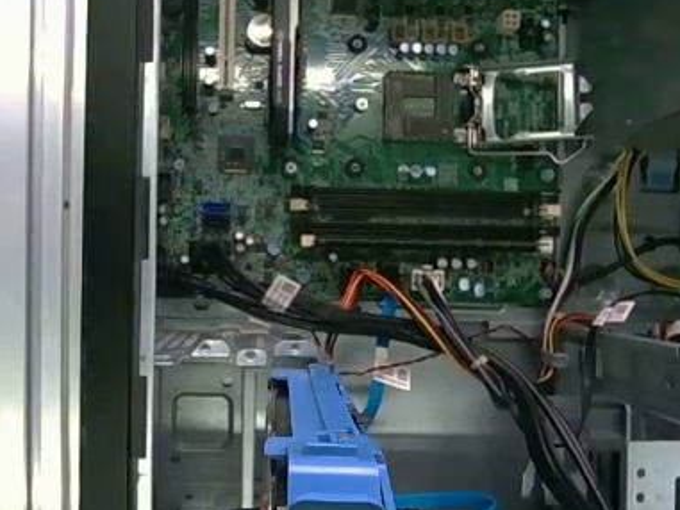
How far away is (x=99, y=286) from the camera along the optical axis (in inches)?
10.13

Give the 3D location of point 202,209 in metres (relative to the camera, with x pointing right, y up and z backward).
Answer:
(-0.081, 0.027, -0.411)

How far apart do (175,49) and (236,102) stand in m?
0.05

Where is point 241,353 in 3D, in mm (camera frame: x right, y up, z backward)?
(-39, -40, -280)

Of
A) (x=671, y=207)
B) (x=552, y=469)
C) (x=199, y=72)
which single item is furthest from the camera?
(x=671, y=207)

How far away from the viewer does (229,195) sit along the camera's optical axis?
419 millimetres

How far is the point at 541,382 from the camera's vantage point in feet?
1.34

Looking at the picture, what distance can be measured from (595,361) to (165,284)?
235 millimetres

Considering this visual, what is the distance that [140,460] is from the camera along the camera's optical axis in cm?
26.4

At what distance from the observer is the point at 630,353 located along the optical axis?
0.35 m

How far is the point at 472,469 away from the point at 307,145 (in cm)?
22.8

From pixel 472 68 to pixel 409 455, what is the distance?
0.24m

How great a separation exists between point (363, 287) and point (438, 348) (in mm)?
54

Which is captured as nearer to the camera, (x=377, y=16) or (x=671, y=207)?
(x=377, y=16)

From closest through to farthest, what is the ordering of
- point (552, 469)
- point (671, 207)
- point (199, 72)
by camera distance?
point (552, 469), point (199, 72), point (671, 207)

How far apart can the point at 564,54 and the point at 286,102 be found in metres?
0.19

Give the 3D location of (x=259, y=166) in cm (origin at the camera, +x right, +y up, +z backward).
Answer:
(-4.8, 5.3, -42.3)

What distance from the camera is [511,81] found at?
442 mm

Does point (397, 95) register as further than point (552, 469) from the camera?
Yes

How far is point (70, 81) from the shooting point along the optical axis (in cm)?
42.9

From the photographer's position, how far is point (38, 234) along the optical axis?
425 millimetres

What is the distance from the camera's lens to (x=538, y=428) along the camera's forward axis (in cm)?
35.3

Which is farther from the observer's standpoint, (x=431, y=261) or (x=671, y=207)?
(x=671, y=207)
